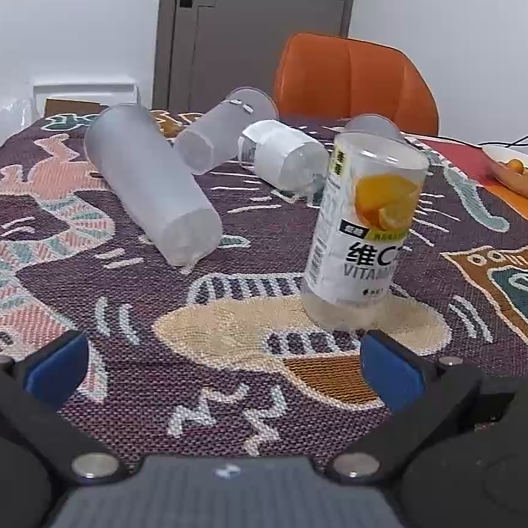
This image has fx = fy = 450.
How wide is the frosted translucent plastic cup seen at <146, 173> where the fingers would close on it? ~0.065 m
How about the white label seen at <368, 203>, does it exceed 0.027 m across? yes
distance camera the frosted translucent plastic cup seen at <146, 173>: ~0.371 m
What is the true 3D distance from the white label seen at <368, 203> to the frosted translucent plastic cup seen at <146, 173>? ~0.196 m
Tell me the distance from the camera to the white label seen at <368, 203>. ~0.249 m
